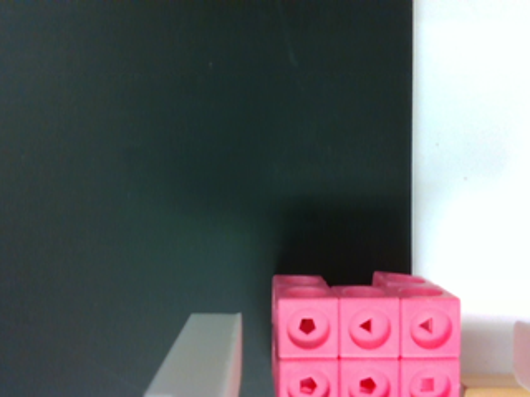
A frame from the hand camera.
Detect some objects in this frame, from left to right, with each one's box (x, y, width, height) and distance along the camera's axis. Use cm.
1. pink plastic cube: [272, 275, 56, 49], 19.4 cm
2. pink plastic cube: [273, 286, 65, 73], 16.5 cm
3. pink plastic cube: [275, 359, 65, 38], 16.5 cm
4. pink plastic cube: [333, 286, 66, 73], 16.4 cm
5. pink plastic cube: [340, 359, 59, 38], 16.6 cm
6. pink plastic cube: [373, 271, 59, 17], 19.4 cm
7. pink plastic cube: [399, 286, 61, 71], 16.6 cm
8. pink plastic cube: [401, 359, 59, 38], 16.6 cm

